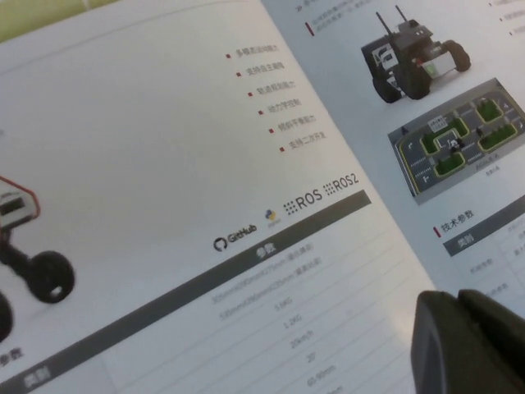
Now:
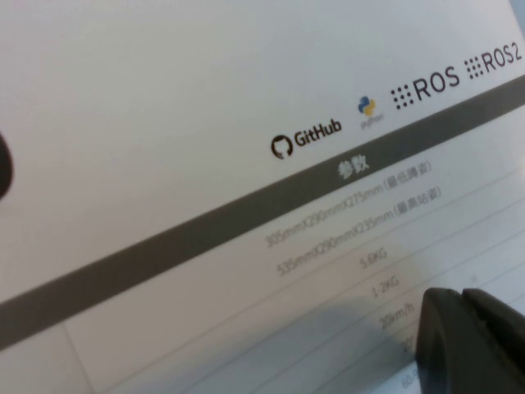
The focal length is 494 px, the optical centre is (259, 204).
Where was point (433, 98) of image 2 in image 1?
[308, 207]
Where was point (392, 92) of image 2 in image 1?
[284, 206]
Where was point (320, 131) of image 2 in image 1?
[243, 232]
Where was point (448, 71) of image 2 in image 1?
[314, 192]
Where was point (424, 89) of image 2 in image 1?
[302, 203]
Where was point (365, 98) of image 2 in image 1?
[269, 211]
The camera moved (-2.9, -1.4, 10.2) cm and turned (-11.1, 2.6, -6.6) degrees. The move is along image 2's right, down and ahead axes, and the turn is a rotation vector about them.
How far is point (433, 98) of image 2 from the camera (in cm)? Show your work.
Match in image 1: (308, 207)
Lens distortion: small
With the camera's turn undone = (308, 207) rotated by (11.1, -2.6, 6.6) degrees = (291, 115)
Parallax in x = 291 − 433 = -142 px
Pixels from centre = 291 − 259 = 32 px
Depth = (focal length × move right − pixels from centre × move ahead) / parallax = (494 × (-2.9) − 32 × 10.2) / (-142) = (-1432.6 − 326.4) / (-142) = -1759 / (-142) = 12.4 cm
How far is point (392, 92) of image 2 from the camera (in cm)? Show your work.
Match in image 1: (284, 206)
Lens distortion: small
With the camera's turn undone = (284, 206) rotated by (11.1, -2.6, 6.6) degrees = (267, 111)
Parallax in x = 267 − 392 = -125 px
Pixels from centre = 267 − 259 = 8 px
Depth = (focal length × move right − pixels from centre × move ahead) / parallax = (494 × (-2.9) − 8 × 10.2) / (-125) = (-1432.6 − 81.6) / (-125) = -1514.2 / (-125) = 12.1 cm
